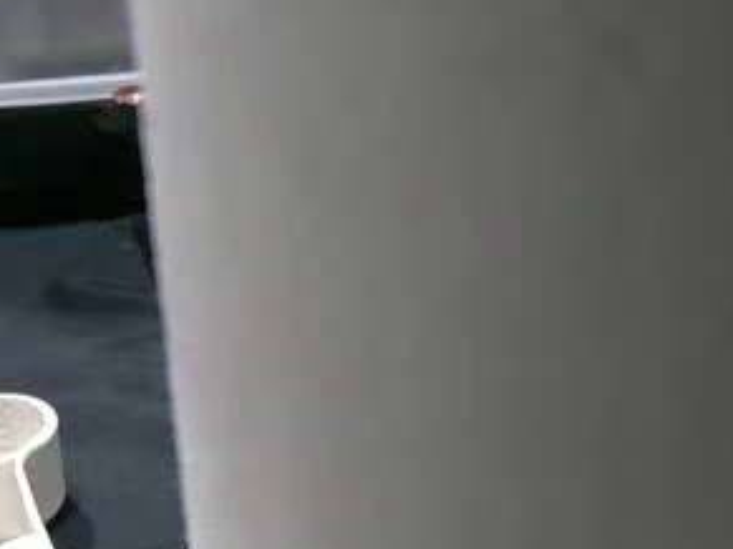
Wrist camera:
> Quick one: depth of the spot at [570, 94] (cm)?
3.9 centimeters
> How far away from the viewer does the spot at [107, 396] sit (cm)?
45.3 centimeters
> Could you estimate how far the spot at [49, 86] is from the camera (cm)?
65.4 centimeters
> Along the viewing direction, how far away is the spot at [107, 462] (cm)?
40.2 centimeters
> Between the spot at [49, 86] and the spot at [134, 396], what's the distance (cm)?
28.2 centimeters
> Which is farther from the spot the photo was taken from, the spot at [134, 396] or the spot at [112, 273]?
The spot at [112, 273]
